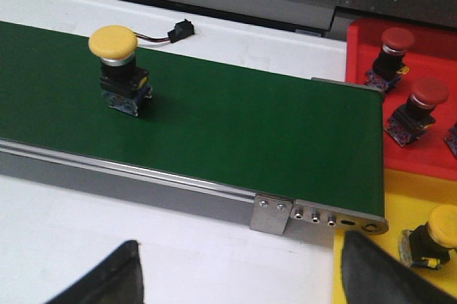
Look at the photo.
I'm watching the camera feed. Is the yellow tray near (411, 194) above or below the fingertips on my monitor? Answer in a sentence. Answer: In the picture, the yellow tray near (411, 194) is above the fingertips.
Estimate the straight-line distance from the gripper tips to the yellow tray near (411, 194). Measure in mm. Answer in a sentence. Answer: Right now, the yellow tray near (411, 194) is 328 mm from the gripper tips.
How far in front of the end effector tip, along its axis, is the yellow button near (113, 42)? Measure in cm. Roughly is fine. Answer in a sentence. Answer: To be level with the yellow button near (113, 42), the gripper must still advance 22 cm.
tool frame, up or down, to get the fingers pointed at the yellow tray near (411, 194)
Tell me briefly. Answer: Go down.
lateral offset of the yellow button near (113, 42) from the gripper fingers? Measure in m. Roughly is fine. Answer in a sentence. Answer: The left/right gap between the gripper fingers and the yellow button near (113, 42) measures 0.10 m to the left.
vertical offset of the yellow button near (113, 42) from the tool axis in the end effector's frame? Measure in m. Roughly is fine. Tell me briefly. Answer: Shift 0.06 m up.
